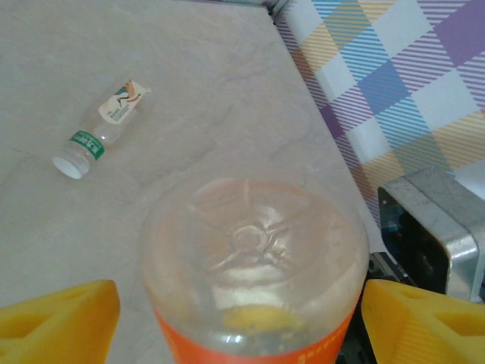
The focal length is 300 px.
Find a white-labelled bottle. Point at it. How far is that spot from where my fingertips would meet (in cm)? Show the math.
Where the fingertips would meet: at (240, 295), depth ≈ 9.3 cm
White-labelled bottle: at (126, 102), depth ≈ 39.4 cm
Ahead = object depth − fingertip depth = 39.4 − 9.3 = 30.1 cm
Right of the fingertips ≈ -14.9 cm
Down from the fingertips ≈ -14.2 cm
Total distance = √(ahead² + right² + down²) = √(30.1² + (-14.9)² + (-14.2)²) = 36.5 cm
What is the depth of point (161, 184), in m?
0.445
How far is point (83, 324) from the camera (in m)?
0.074
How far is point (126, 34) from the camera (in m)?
0.502
